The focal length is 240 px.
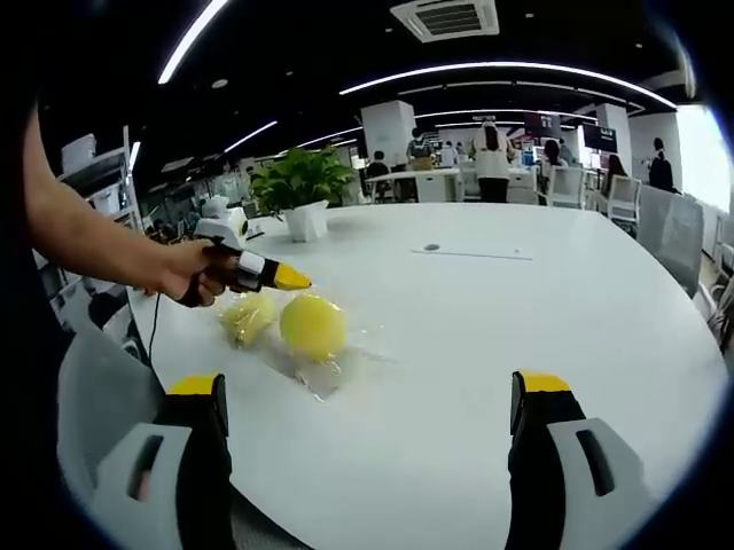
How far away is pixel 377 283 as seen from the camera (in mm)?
471

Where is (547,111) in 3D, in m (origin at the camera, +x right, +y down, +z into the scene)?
(4.450, -3.971, 3.745)

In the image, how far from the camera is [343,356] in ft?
0.98

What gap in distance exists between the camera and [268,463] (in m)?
0.16

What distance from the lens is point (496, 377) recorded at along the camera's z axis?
0.22 m

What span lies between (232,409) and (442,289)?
37.6cm

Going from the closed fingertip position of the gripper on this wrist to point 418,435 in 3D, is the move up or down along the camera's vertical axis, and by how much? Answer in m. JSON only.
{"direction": "down", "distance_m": 0.095}

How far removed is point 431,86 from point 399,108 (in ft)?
3.34

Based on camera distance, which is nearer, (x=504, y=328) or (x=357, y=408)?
(x=357, y=408)

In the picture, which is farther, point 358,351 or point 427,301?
point 427,301

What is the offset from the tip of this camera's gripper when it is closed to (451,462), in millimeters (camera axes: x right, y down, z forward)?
(58, 106, 19)

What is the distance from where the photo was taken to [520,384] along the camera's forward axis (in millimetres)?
83

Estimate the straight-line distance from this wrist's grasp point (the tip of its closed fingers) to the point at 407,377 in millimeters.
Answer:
143

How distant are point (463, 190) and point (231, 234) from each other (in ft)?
10.75

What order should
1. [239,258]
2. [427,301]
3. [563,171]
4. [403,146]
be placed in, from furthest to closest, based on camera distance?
[403,146] > [563,171] > [427,301] > [239,258]

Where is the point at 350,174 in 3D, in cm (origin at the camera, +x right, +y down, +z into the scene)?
(-6.4, -33.8, 80.0)

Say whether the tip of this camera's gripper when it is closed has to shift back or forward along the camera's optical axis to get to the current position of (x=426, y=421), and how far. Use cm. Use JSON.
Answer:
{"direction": "forward", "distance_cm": 6.6}

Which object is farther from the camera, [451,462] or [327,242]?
[327,242]

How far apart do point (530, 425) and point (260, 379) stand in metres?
0.30

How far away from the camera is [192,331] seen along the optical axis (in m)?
0.40

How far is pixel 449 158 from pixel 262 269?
211.08 inches

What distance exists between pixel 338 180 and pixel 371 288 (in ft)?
1.61

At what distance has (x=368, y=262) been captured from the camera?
58.0 cm

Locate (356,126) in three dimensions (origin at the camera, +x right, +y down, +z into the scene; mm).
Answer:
(-315, -3665, 5345)

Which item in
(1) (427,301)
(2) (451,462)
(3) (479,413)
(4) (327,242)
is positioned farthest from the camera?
(4) (327,242)

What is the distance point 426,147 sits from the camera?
3965mm

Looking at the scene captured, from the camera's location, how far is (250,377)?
27.7 cm
